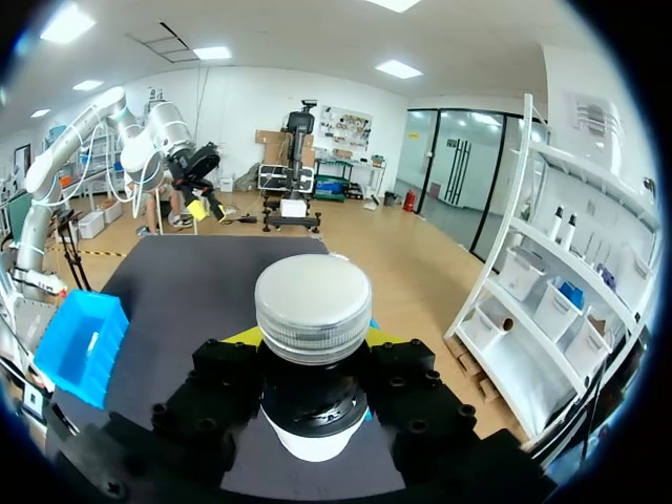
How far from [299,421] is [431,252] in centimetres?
308.1

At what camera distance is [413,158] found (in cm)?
426.9

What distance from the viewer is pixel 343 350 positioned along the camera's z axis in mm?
74

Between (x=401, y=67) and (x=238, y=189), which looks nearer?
(x=401, y=67)

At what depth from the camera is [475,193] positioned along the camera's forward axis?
2880mm

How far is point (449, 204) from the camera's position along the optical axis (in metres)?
3.444

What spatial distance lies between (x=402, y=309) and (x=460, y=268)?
1.383m

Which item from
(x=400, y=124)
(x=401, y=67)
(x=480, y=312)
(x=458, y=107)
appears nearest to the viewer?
(x=480, y=312)

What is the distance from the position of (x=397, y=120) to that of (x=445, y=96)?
4.485 ft

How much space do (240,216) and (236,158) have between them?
5.727 ft

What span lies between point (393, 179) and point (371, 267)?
3403 mm

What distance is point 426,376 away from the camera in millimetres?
65

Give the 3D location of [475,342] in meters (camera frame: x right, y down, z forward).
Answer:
(1.010, 0.648, 1.124)

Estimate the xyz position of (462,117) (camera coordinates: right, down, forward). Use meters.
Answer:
(2.434, -2.261, 2.842)

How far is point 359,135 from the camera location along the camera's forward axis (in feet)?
14.033

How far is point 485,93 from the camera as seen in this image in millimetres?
2244

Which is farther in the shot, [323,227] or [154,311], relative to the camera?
[323,227]

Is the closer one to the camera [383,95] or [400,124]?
[383,95]

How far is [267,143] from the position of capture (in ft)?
12.195

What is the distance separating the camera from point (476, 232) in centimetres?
289.8

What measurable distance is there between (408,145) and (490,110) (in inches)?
88.27

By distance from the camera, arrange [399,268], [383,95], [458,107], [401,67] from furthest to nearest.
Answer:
[383,95]
[458,107]
[401,67]
[399,268]

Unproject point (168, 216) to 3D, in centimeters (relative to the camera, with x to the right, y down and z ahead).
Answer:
(-195.0, -36.5, 228.6)
